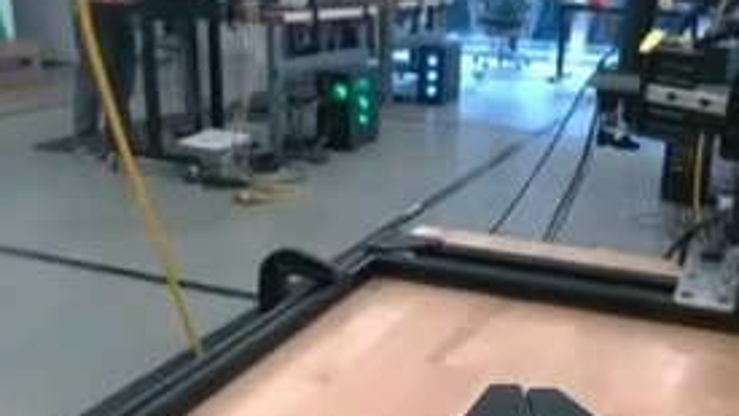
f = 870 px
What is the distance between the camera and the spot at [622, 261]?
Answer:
855mm
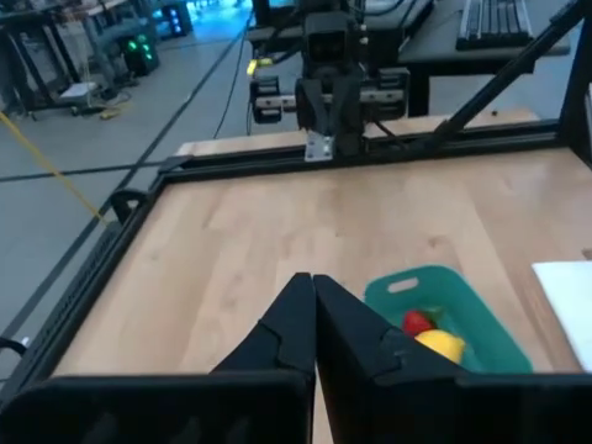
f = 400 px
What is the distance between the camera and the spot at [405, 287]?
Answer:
457mm
